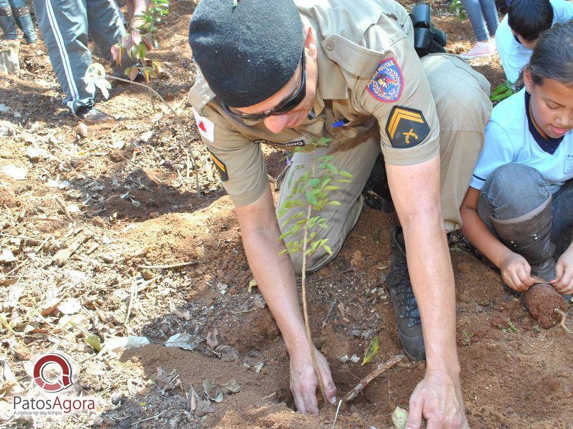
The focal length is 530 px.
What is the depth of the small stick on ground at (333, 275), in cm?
239.8
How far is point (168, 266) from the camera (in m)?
2.490
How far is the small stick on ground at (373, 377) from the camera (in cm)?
186.7
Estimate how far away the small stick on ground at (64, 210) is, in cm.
266.8
